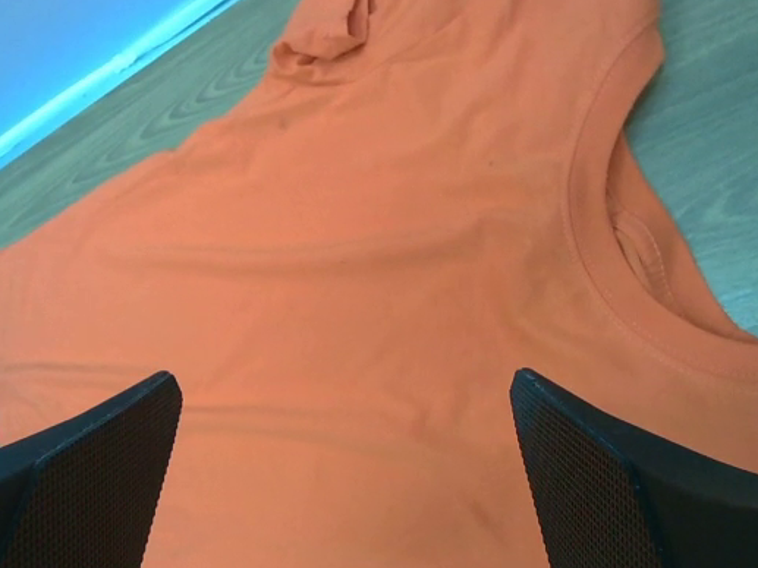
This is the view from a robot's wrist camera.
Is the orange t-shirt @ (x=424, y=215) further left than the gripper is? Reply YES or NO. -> NO.
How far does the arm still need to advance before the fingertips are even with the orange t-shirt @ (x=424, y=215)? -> ~18.7 cm.
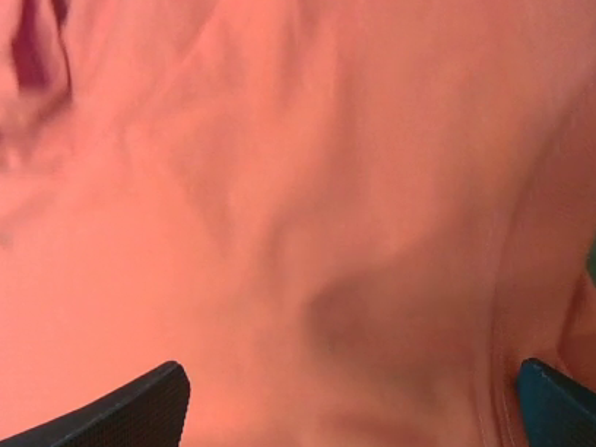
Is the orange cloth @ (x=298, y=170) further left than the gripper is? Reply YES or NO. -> YES.
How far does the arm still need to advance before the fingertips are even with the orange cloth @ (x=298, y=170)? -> ~6.1 cm.
